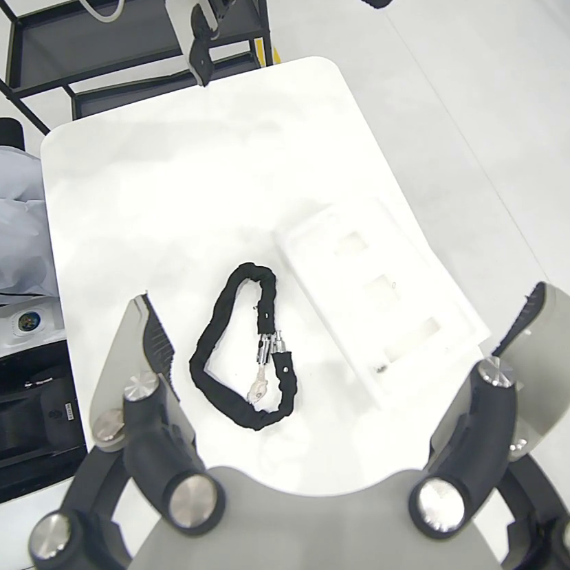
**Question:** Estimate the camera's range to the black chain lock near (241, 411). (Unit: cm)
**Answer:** 46.0 cm

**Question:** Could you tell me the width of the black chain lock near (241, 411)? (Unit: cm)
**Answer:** 13.3 cm

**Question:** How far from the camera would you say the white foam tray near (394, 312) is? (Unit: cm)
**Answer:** 49.9 cm

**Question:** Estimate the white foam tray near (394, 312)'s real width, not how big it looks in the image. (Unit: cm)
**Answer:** 20.1 cm

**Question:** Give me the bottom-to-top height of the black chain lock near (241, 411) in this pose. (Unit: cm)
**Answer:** 2.0 cm

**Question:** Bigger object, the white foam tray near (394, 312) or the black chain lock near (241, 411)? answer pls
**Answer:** the white foam tray

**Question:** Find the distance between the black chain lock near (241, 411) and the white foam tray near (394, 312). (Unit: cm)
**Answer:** 26.2 cm

